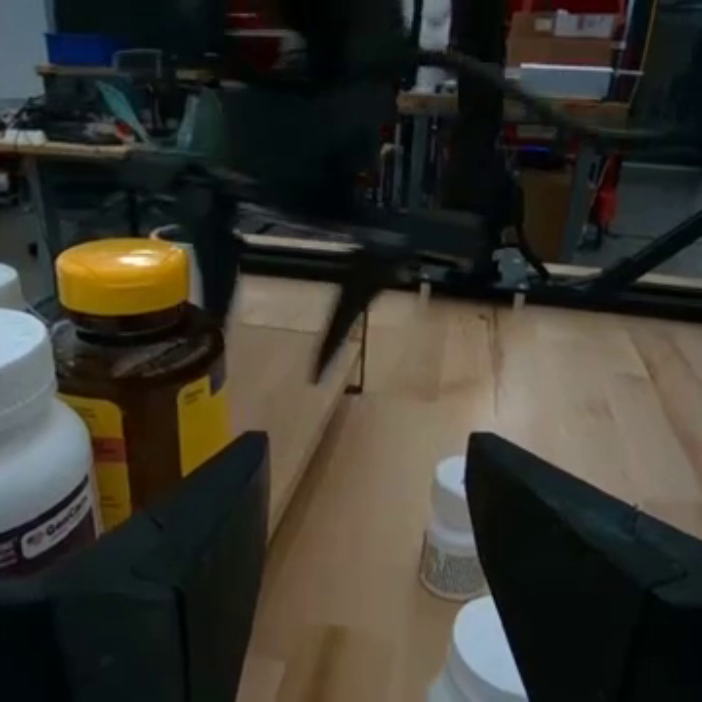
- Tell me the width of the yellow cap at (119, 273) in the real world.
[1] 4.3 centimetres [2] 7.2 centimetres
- 1
